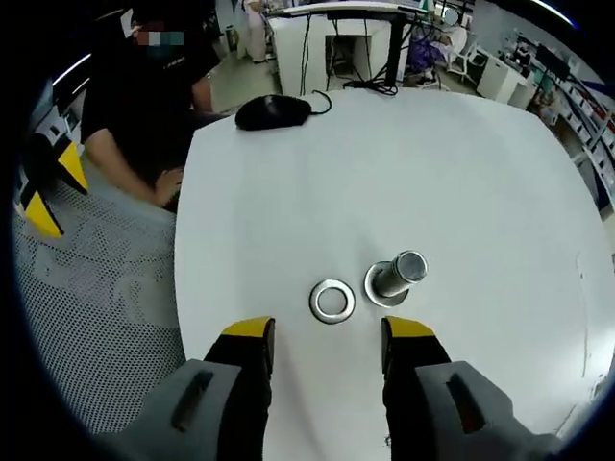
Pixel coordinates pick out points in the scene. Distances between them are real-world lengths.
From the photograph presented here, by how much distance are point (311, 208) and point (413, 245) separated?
0.332 ft

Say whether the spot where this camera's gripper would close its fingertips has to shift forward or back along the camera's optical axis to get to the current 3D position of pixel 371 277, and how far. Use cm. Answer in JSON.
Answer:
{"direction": "forward", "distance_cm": 2.0}

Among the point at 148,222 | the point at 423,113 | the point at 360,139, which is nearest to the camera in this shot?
the point at 148,222

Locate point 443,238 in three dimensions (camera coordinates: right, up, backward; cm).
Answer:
(12.1, -0.8, -17.0)

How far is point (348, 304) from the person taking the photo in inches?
5.98

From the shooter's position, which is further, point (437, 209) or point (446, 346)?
point (437, 209)

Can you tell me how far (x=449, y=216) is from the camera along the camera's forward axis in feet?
0.588

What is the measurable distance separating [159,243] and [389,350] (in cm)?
24.3

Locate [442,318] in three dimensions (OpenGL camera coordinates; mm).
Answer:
(107, -75, -139)

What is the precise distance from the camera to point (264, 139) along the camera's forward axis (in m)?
0.245

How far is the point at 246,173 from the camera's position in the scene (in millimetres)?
220

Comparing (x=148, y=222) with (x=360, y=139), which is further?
(x=360, y=139)

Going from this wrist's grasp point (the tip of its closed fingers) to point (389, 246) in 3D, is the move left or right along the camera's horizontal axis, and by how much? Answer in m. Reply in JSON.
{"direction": "right", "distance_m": 0.052}

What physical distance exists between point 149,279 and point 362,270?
0.225 m

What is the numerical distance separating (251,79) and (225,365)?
308.7cm

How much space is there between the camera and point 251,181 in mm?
215

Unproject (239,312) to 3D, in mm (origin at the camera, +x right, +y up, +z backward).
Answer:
(-67, -70, -155)

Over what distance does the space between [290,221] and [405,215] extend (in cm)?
11.0

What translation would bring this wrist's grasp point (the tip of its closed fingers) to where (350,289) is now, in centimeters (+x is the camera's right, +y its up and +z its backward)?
(1.5, 0.8, -2.9)

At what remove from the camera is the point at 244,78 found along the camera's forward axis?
7.093 ft

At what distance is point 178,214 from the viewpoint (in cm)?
20.5

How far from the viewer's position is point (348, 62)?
68.44 inches

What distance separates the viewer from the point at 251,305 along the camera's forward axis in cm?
15.7

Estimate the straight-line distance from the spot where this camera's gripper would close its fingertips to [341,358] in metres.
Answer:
0.045

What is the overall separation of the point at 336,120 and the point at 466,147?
0.200 metres

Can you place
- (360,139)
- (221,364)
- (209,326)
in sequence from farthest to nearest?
(360,139), (209,326), (221,364)

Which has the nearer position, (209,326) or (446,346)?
(446,346)
